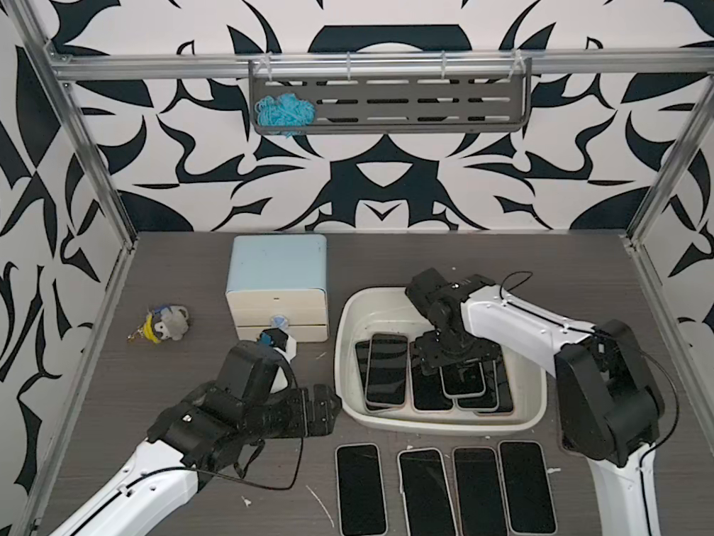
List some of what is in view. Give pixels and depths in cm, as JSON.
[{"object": "black phone pink case", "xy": [361, 503], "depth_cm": 84.9}, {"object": "black phone white case", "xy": [477, 470], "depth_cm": 88.2}, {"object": "small plush toy keychain", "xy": [168, 324], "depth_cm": 100.9}]
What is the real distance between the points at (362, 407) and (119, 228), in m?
0.698
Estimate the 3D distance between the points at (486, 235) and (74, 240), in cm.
88.0
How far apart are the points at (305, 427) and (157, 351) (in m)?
0.455
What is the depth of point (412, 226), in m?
1.256
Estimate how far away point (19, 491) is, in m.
0.893
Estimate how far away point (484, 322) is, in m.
0.694
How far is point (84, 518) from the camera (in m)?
0.466
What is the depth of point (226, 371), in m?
0.608
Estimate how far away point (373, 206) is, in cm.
121.5
